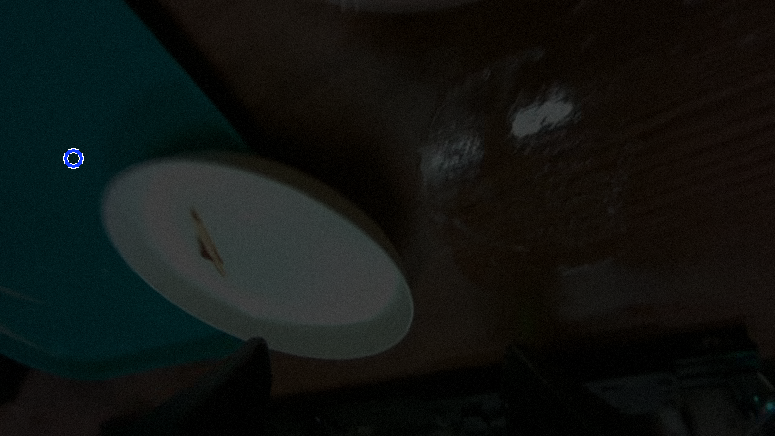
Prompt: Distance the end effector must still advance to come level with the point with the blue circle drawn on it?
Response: 5.7 in

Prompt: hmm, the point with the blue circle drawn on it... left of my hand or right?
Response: left

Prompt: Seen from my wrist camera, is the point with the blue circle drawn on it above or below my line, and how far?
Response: up: 0.3 in

